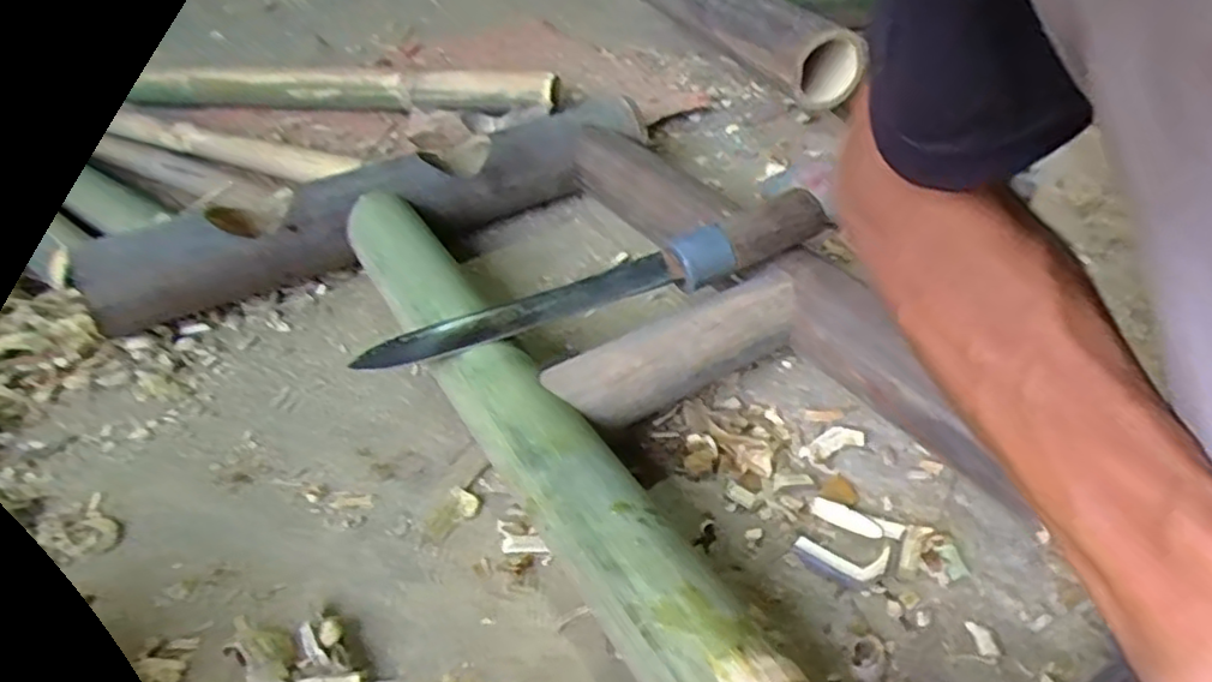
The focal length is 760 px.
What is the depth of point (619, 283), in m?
0.48
